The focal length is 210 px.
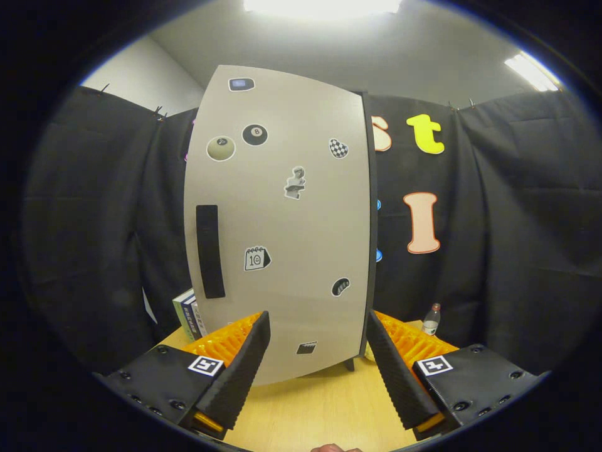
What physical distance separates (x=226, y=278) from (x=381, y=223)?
0.730m

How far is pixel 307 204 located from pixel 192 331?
655 mm

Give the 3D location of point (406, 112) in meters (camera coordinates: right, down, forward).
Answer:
(0.521, -0.690, 0.806)

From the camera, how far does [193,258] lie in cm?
25.7

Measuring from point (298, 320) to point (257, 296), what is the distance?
0.346 feet

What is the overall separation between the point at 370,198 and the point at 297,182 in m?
0.175

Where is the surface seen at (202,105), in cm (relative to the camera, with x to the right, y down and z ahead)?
(-15.9, -21.3, 23.9)

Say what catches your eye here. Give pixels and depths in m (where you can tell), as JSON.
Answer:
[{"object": "small clear bottle", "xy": [430, 319]}, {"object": "black ball", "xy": [255, 135], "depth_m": 0.298}, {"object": "dark vertical handle", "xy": [210, 251], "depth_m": 0.271}, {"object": "shoe cabinet", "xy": [283, 220], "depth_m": 0.333}, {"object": "pale ball", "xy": [221, 149], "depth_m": 0.272}, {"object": "ceiling light", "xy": [321, 5]}]

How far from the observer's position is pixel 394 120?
82.0 centimetres

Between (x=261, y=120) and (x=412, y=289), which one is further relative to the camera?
(x=412, y=289)

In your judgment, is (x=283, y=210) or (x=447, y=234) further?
(x=447, y=234)

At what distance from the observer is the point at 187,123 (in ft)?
3.119

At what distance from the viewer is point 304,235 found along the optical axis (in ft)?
1.159

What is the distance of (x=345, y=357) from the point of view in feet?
1.391

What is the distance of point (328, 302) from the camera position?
1.260ft

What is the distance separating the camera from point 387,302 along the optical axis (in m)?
0.846

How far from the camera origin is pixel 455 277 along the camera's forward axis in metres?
0.746

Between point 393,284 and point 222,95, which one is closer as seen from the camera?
point 222,95
